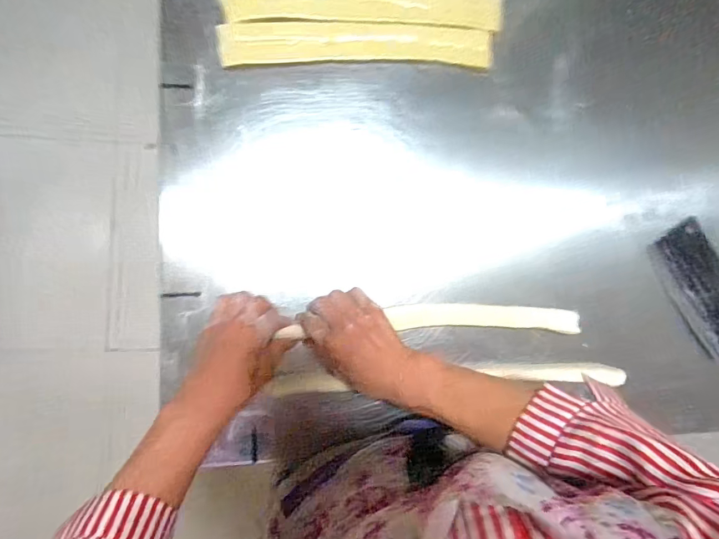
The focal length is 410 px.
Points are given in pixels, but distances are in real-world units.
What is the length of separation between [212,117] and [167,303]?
0.698ft

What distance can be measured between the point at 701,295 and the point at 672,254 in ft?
0.208

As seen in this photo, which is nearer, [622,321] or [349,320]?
[349,320]

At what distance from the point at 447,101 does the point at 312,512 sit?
48.4cm

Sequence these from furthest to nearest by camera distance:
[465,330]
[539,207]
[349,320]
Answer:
[539,207] → [465,330] → [349,320]

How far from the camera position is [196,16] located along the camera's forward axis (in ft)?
1.559

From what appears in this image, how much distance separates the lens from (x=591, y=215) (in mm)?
543

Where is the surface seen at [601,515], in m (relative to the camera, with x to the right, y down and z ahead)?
(0.119, 0.121, 0.201)

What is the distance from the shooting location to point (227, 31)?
458 mm

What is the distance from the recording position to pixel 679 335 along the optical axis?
530mm

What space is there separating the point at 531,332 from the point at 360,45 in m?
0.402

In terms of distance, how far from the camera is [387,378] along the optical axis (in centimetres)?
36.8

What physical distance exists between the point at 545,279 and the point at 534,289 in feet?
0.064

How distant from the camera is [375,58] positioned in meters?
0.487

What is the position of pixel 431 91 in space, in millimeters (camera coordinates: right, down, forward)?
(90, -223, 510)

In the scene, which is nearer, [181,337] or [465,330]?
[181,337]

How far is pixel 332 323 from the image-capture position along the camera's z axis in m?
0.390

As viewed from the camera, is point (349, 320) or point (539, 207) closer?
point (349, 320)

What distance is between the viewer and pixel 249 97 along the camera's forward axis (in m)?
0.470

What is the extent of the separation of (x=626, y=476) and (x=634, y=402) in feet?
1.146

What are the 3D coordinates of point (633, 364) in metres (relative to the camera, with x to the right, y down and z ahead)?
(0.369, 0.127, 0.548)

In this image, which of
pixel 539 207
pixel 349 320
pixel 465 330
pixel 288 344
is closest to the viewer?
pixel 349 320

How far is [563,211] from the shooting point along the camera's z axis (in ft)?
1.828
